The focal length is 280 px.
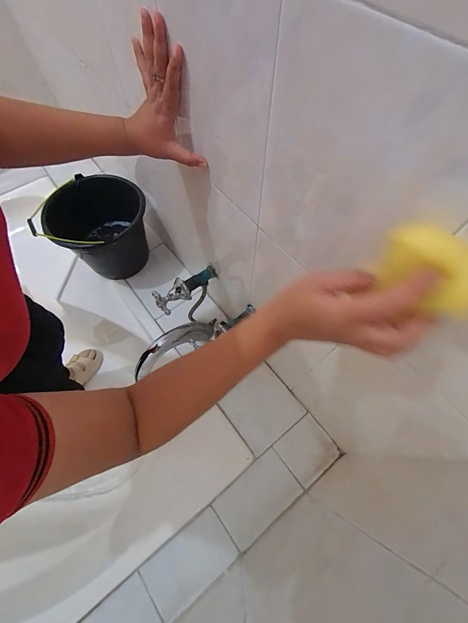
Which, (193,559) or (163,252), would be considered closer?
(193,559)

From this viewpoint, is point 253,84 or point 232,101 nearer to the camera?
point 253,84

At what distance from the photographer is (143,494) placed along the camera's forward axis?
27.89 inches

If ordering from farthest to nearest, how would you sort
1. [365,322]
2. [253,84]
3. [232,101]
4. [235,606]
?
[235,606], [232,101], [253,84], [365,322]

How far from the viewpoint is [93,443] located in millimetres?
301

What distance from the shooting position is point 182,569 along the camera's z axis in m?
0.609

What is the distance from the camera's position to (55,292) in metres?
0.950

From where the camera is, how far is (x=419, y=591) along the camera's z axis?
9.73 inches

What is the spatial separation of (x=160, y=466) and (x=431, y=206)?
2.660 ft

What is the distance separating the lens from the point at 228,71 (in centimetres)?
29.5

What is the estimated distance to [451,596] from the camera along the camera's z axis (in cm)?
21.6

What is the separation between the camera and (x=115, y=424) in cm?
32.0

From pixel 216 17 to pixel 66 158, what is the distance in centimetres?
28.4

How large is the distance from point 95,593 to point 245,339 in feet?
2.421

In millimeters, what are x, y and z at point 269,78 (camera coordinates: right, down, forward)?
(32, -212, 251)

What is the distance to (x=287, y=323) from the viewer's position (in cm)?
28.3

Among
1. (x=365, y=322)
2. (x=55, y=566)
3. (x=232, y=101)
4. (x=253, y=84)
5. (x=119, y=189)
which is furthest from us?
(x=119, y=189)

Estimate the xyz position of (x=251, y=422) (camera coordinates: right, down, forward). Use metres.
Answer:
(0.049, 0.307, 0.762)

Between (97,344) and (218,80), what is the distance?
113.2 cm

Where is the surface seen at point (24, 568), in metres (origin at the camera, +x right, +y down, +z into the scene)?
(-0.540, 0.663, 0.713)

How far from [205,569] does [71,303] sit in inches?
32.69

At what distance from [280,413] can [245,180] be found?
0.627 m

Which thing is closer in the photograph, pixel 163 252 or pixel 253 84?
pixel 253 84
